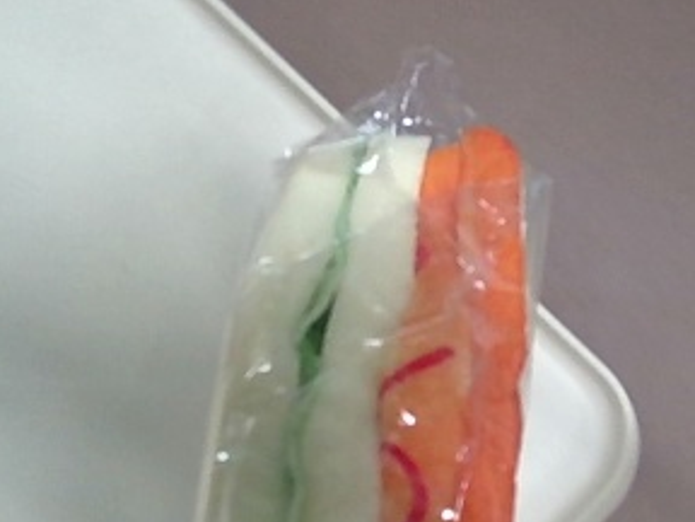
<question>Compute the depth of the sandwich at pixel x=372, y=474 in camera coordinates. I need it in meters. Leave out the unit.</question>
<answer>0.128</answer>
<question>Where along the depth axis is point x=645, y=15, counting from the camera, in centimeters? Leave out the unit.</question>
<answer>33.5</answer>
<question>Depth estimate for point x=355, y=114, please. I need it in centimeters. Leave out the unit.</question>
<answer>33.3</answer>
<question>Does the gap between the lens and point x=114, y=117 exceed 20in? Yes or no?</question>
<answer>No.</answer>
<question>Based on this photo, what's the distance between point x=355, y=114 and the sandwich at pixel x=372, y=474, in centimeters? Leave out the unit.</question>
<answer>22.1</answer>
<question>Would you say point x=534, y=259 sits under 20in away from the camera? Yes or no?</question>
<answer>Yes.</answer>
